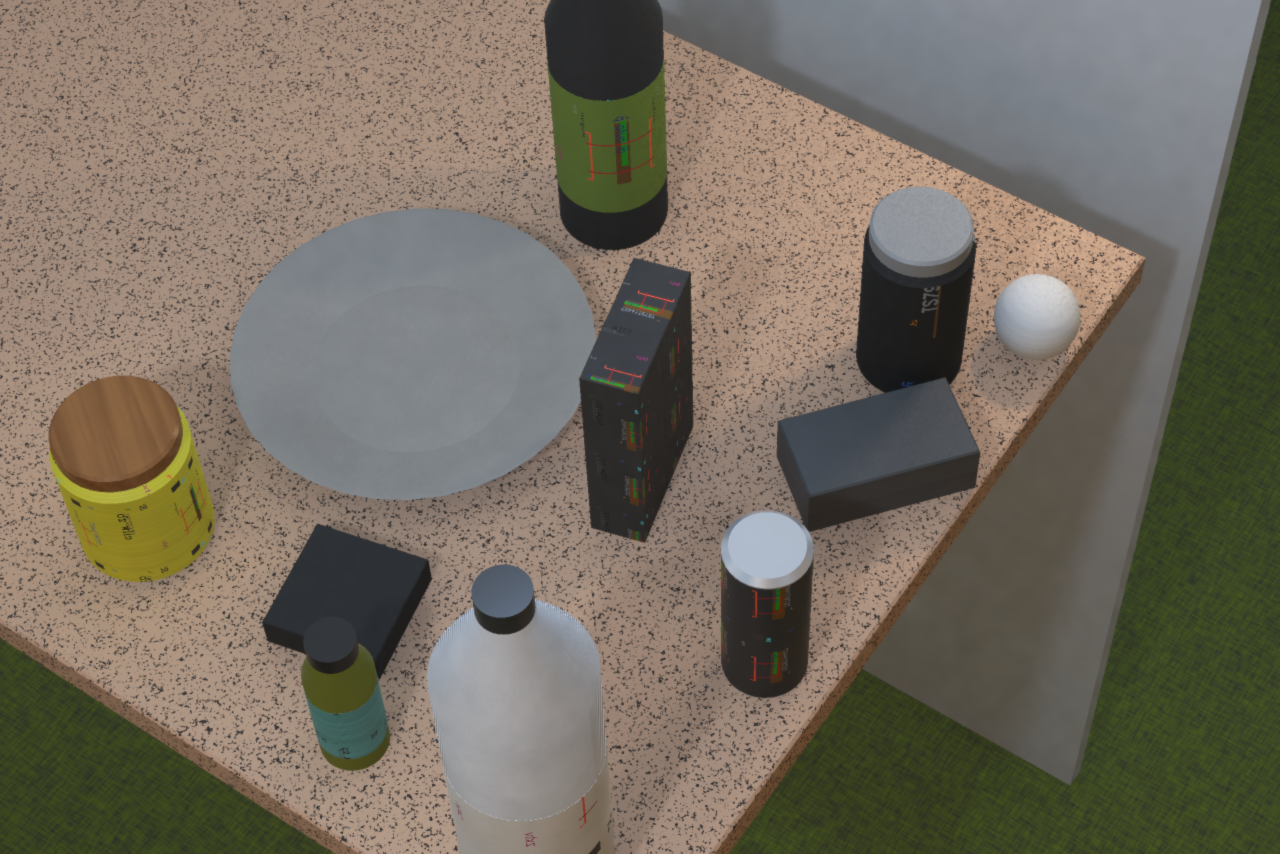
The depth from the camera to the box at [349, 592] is 153cm.
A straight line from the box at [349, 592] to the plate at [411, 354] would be 20cm long.
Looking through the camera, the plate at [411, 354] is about 166cm away.
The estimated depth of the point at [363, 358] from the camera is 166cm.
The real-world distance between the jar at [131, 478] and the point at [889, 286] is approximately 48cm.
